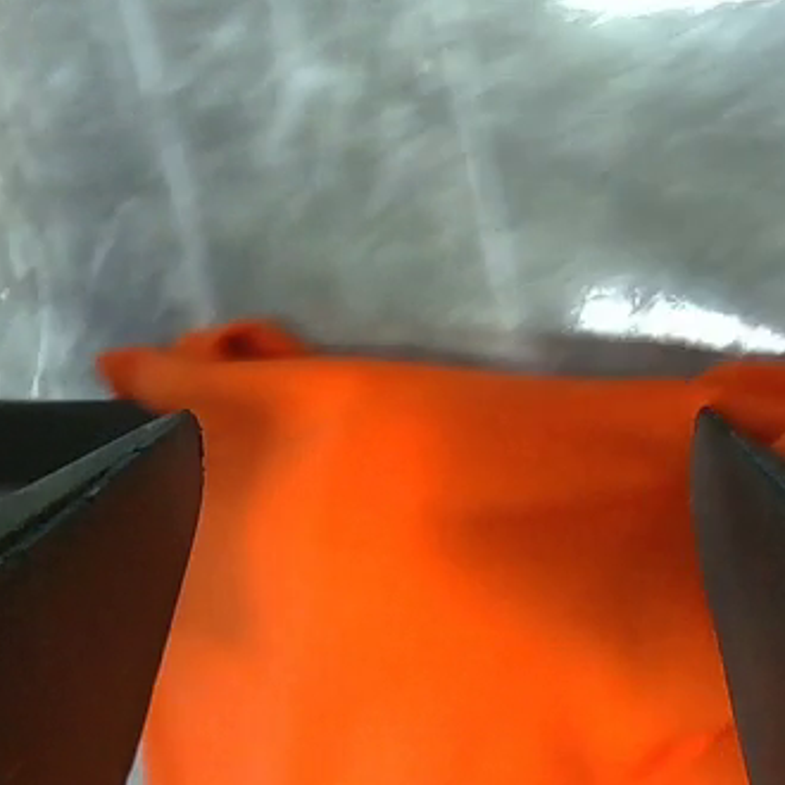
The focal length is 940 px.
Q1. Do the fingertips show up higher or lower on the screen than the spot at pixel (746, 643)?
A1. Higher.

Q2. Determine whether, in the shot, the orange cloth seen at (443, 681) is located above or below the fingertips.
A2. Below.

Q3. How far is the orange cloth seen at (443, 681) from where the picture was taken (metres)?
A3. About 0.178 m.

